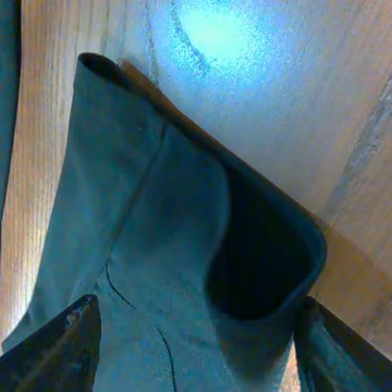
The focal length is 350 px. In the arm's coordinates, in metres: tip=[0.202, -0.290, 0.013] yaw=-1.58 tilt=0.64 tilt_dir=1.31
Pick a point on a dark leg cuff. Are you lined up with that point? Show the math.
Dark leg cuff: pixel (181, 230)
Spot straight below the gripper: (241, 287)
Gap right in the image ~ -0.024 m
Gap up in the image ~ 0.014 m
Image right, in the arm's axes = (cos(yaw), sin(yaw)) = (cos(-1.58), sin(-1.58)) = (-0.009, -1.000)
Image up, in the arm's axes = (-sin(yaw), cos(yaw)) = (1.000, -0.009)
Move = gap right * image right + gap up * image up = -0.024 * (-0.009, -1.000) + 0.014 * (1.000, -0.009) = (0.014, 0.024) m
Goal = tip + move = (0.202, -0.290) + (0.014, 0.024) = (0.216, -0.266) m
Distance to move = sqrt(0.014**2 + 0.024**2) = 0.028 m
Lined up (within 0.02 m)? 0.028 >= 0.02, so no
